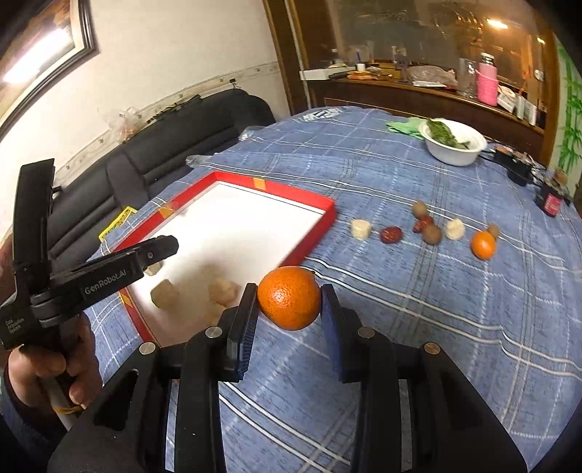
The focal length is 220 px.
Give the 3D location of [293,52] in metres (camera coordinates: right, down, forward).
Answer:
(0.034, -1.191, 1.082)

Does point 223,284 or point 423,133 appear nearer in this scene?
point 223,284

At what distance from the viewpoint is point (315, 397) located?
0.141 meters

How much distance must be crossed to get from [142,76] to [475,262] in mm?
1645

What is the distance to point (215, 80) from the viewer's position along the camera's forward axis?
1.166 meters

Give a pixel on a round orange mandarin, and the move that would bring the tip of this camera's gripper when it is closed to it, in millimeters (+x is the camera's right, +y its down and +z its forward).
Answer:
[290,302], offset (0, -7, -31)

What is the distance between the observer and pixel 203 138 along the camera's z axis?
1.139 metres

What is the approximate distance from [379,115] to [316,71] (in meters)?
0.594

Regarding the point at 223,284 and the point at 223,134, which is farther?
the point at 223,134

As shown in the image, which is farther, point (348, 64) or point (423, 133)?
point (348, 64)

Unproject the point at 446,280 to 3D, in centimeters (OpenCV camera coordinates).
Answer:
(16.4, 4.4, 18.6)

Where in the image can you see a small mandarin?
(483,245)

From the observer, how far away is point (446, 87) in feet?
1.716

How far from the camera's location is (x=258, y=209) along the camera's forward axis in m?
0.325

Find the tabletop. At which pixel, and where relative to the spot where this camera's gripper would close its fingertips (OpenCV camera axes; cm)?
[437, 328], offset (13.2, 4.4, 2.6)

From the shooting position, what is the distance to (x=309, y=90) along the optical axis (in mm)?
1120

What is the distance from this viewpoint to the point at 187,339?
19.4 centimetres

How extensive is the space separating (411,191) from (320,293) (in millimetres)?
269

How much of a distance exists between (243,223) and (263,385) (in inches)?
8.37

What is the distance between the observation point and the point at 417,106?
619mm
